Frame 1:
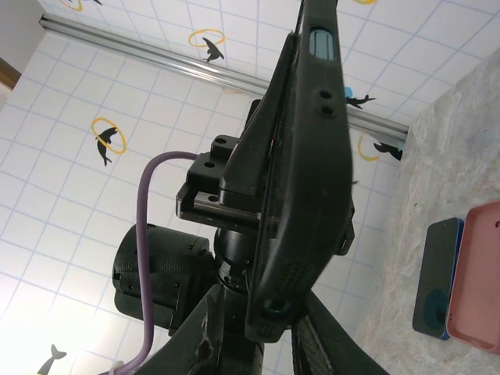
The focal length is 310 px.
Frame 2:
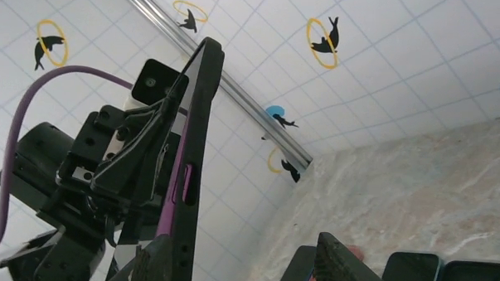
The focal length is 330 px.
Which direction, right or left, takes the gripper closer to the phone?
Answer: right
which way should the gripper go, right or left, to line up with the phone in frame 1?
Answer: right
